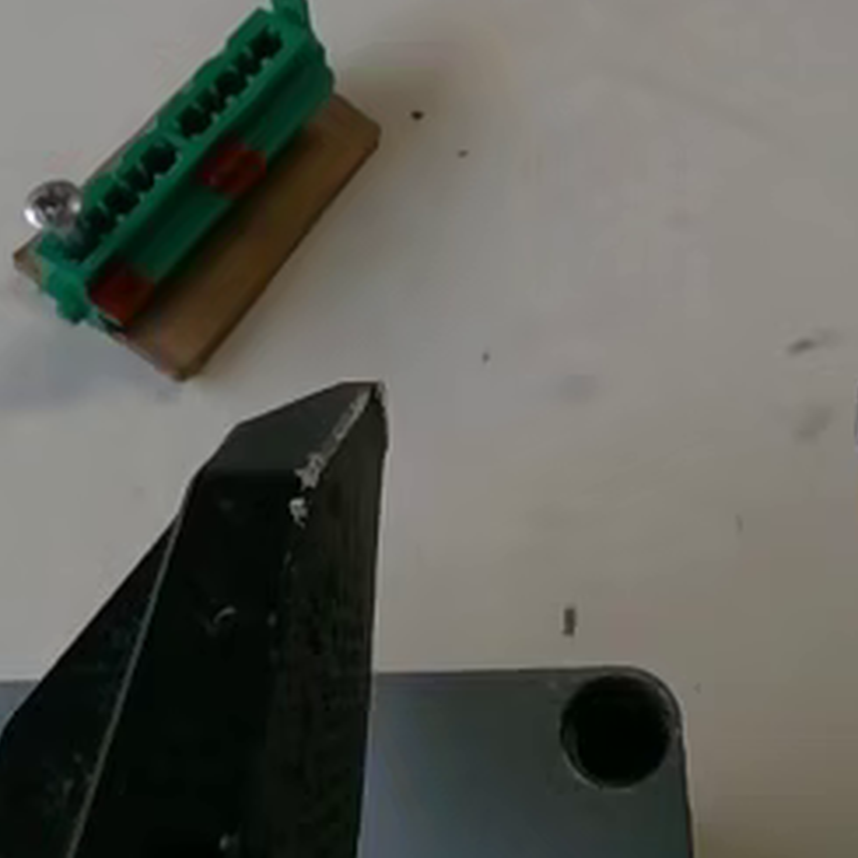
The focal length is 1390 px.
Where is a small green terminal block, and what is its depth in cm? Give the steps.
Pixel: (113, 239)
Edge pixels: (49, 291), (309, 31)
Apparent size = √((309 − 49)² + (291 − 31)²) = 368 px
True size ≈ 4.5 cm
Depth = focal length × true size / apparent size = 1390 × 4.5 / 368 = 17.0 cm
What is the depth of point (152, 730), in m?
0.062
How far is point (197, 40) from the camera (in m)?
0.193
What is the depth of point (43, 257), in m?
0.159
